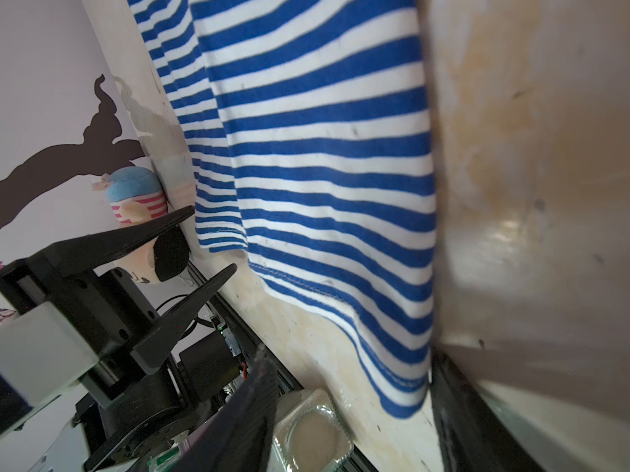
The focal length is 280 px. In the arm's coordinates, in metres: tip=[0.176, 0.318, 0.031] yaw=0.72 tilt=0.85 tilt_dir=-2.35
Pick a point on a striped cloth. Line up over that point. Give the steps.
Striped cloth: pixel (287, 53)
Where the gripper would land: (372, 363)
Offset right in the image ≈ -0.041 m
Offset up in the image ≈ 0.089 m
Image right, in the arm's axes = (cos(yaw), sin(yaw)) = (cos(0.72), sin(0.72)) = (0.752, 0.659)
Image up, in the arm's axes = (-sin(yaw), cos(yaw)) = (-0.659, 0.752)
Move = offset right · image right + offset up · image up = -0.041 · (0.752, 0.659) + 0.089 · (-0.659, 0.752) = (-0.089, 0.040) m
Goal = tip + move = (0.176, 0.318) + (-0.089, 0.040) = (0.087, 0.358) m
Length of the move = √((-0.089)² + 0.040²) = 0.098 m
Lined up before the move (within 0.02 m)? 0.098 ≥ 0.02, so no
